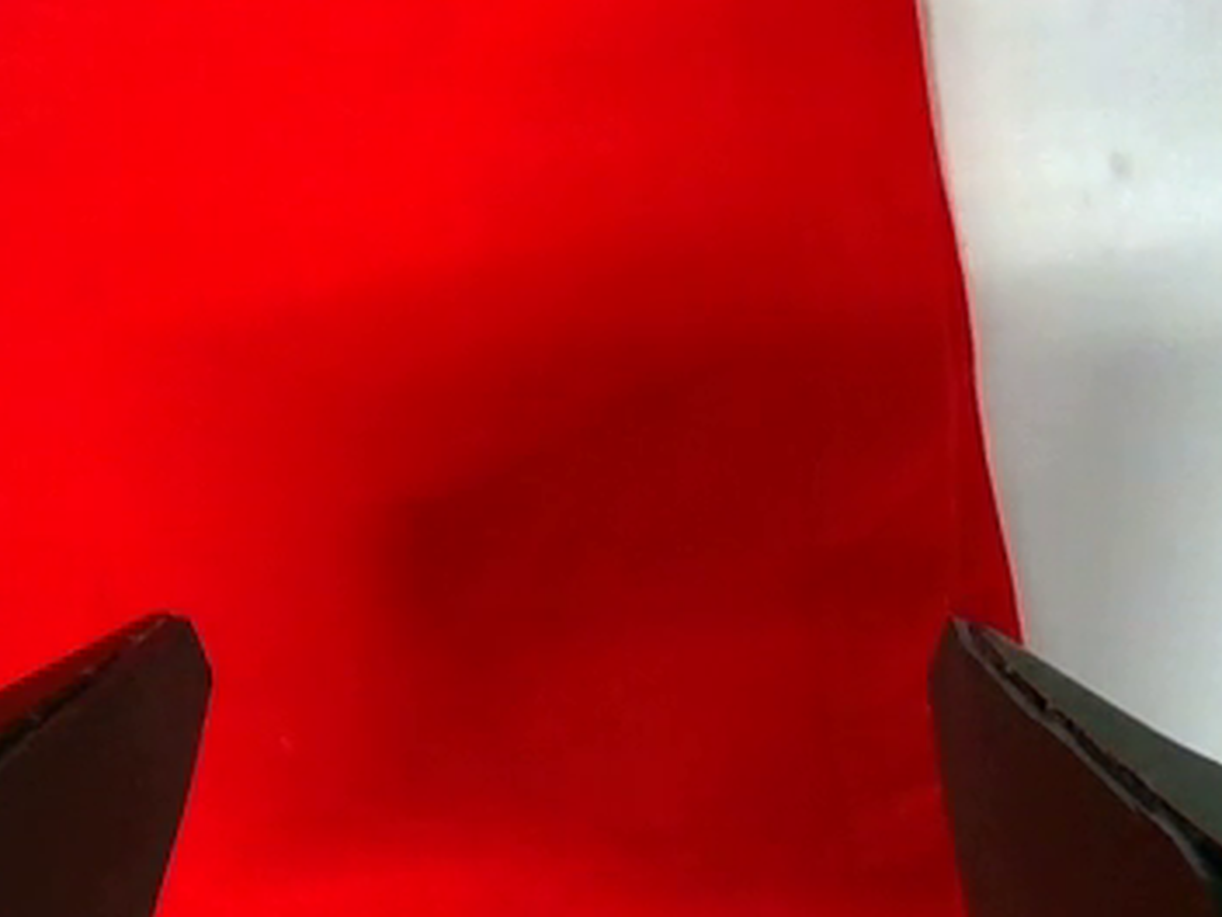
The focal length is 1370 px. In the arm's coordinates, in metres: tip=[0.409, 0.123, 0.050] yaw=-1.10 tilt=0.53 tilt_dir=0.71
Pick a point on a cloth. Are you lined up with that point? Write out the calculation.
Cloth: pixel (269, 144)
Spot straight below the gripper: (615, 525)
Offset right in the image ≈ -0.044 m
Offset up in the image ≈ 0.050 m
Image right, in the arm's axes = (cos(yaw), sin(yaw)) = (cos(-1.10), sin(-1.10)) = (0.454, -0.891)
Image up, in the arm's axes = (-sin(yaw), cos(yaw)) = (0.891, 0.454)
Move = offset right × image right + offset up × image up = -0.044 × (0.454, -0.891) + 0.050 × (0.891, 0.454) = (0.025, 0.062) m
Target = tip + move = (0.409, 0.123) + (0.025, 0.062) = (0.434, 0.185) m
Length of the move = √(0.025² + 0.062²) = 0.067 m
Lined up (within 0.02 m)? 0.067 ≥ 0.02, so no
